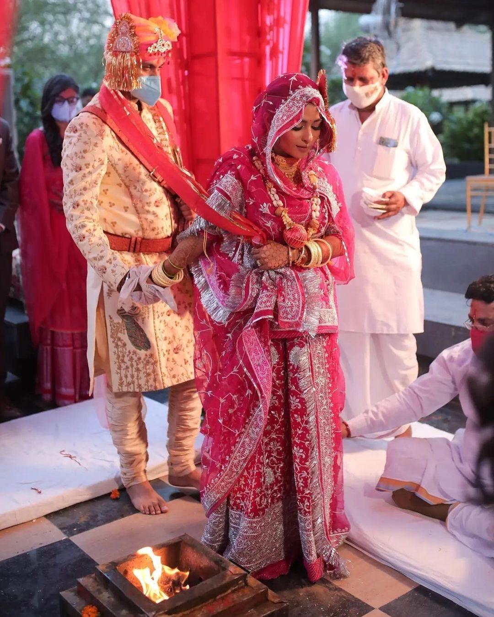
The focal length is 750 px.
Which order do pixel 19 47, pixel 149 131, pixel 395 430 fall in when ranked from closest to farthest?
pixel 149 131 < pixel 395 430 < pixel 19 47

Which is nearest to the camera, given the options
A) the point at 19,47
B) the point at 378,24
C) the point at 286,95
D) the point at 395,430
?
the point at 286,95

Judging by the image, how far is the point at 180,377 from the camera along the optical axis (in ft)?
9.93

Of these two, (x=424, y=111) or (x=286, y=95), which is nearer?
(x=286, y=95)

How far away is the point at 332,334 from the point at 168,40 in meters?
1.22

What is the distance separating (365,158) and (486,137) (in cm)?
454

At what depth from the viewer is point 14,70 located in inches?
387

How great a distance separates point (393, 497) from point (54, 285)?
2285 millimetres

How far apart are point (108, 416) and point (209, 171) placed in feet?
3.88

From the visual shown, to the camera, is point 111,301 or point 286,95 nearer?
point 286,95

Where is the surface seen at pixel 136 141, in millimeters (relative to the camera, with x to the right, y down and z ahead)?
(-401, -607, 2709)

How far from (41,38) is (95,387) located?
10.7 m

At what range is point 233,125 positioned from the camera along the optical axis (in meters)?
3.29

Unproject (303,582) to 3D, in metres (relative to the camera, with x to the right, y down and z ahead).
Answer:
(0.19, 0.94, 2.57)

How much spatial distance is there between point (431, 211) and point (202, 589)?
761 centimetres

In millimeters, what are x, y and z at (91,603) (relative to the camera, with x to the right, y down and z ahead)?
(-421, 797, 2021)

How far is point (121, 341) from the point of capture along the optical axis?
292 cm

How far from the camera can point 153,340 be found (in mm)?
2932

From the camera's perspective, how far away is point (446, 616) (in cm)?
238

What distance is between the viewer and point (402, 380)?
3.61 metres

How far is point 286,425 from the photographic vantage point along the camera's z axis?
255cm

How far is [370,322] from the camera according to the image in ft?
11.8
